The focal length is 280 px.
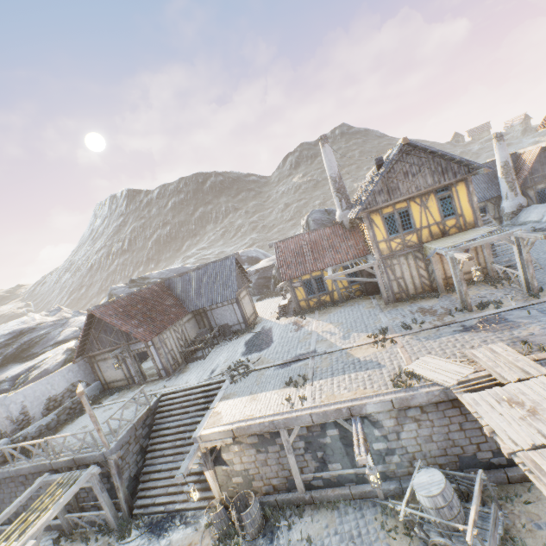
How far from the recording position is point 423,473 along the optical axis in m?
8.14

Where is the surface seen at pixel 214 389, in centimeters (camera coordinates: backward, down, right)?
(-1511, 637, -321)

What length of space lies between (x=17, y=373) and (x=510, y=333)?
3297 cm

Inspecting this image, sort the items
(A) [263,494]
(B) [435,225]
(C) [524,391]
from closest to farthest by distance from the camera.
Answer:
(C) [524,391], (A) [263,494], (B) [435,225]

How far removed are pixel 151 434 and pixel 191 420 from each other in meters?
2.53

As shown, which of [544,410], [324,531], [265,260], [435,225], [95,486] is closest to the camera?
[544,410]

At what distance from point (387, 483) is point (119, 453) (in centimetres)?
1138

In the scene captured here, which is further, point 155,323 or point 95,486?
point 155,323

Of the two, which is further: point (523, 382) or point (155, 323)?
point (155, 323)

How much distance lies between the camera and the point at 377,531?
28.6ft

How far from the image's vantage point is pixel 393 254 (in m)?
16.5

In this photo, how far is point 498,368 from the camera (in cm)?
864

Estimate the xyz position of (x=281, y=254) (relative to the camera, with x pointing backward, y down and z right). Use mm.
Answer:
(-22169, -1459, 687)

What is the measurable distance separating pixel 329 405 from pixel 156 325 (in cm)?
1335

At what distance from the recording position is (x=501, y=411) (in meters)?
7.14

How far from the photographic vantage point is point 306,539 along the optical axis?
357 inches

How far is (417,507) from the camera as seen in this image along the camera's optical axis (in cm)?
851

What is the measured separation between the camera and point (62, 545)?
1228 cm

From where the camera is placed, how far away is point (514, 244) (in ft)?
41.4

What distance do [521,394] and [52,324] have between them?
126ft

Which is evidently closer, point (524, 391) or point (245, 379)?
point (524, 391)

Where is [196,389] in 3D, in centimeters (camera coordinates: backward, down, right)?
(-1558, 656, -433)

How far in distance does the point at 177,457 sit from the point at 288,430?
6706mm
